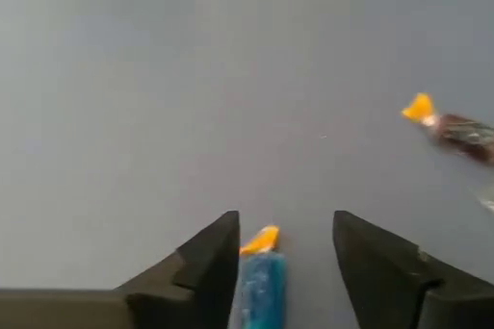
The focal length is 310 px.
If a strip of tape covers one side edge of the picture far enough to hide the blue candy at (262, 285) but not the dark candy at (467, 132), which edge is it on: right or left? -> Left.
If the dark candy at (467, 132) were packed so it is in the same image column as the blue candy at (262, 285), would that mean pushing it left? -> Yes.
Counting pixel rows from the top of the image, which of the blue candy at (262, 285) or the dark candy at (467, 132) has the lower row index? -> The dark candy.
